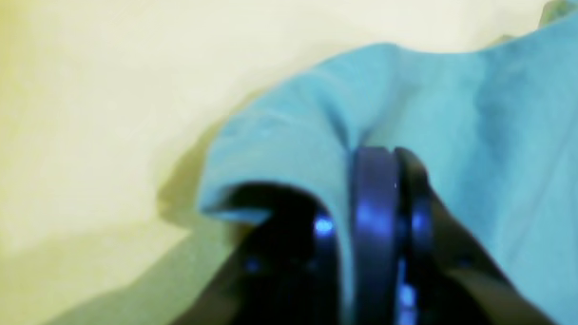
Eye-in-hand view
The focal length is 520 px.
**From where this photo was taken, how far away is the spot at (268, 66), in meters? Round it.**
The depth is 0.14 meters.

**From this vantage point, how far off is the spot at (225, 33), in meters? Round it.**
Approximately 0.13 meters.

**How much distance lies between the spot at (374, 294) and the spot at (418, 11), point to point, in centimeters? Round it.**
My estimate is 10 centimeters.

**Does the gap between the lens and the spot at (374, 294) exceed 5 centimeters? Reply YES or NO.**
YES

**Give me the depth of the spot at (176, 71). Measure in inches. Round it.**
Depth: 5 inches.

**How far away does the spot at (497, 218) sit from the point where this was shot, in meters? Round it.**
It's 0.16 meters away.

